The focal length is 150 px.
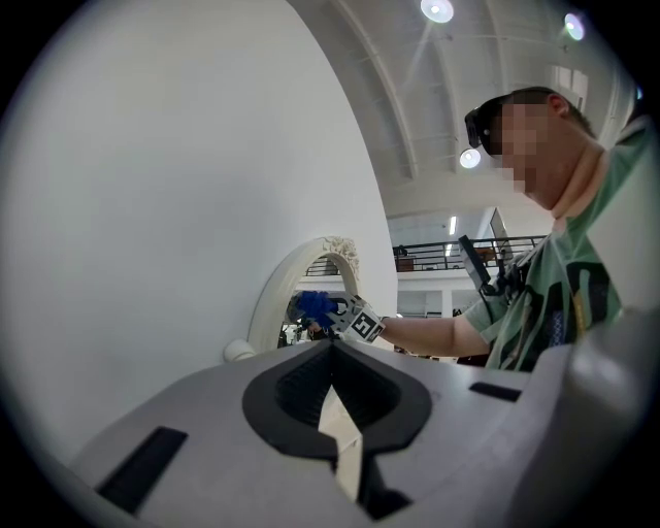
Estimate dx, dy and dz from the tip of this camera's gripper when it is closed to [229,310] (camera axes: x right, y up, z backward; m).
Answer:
(-0.212, -0.042, -0.165)

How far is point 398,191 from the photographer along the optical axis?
4366mm

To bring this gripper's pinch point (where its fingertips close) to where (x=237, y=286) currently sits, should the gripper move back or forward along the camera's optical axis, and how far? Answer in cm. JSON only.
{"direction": "forward", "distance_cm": 18.5}

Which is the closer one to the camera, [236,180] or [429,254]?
[236,180]

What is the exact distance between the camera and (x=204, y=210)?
0.238 metres

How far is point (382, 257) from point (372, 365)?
135.3 centimetres

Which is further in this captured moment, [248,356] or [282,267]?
[282,267]

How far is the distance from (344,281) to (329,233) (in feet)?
0.763

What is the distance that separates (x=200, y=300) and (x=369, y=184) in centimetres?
136.1

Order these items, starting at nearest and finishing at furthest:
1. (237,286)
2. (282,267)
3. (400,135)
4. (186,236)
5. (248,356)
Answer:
(186,236) → (248,356) → (237,286) → (282,267) → (400,135)

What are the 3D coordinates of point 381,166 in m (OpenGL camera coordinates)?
(1.471, 2.841, -3.989)

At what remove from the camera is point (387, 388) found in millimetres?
60

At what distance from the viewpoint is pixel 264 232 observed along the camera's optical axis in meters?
0.357

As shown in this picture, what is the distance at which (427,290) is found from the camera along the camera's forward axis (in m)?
3.065

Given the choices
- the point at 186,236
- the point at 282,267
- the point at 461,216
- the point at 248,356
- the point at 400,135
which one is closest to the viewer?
the point at 186,236

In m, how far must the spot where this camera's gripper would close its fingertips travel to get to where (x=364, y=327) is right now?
0.308

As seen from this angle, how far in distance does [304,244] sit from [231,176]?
0.850ft

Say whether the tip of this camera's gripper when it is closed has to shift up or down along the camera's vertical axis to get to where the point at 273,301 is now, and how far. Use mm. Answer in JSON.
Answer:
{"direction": "down", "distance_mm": 30}

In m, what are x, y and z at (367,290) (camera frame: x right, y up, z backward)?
(0.233, -0.167, -0.955)

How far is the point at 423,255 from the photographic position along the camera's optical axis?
12.135ft

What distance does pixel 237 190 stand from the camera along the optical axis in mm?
295

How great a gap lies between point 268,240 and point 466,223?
5.885 metres

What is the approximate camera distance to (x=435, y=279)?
300.3cm

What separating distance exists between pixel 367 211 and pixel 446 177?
4.375 m

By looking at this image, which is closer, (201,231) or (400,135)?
(201,231)

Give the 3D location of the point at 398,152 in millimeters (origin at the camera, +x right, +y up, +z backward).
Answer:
(1858, 3059, -3518)

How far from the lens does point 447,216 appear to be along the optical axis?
4117 millimetres
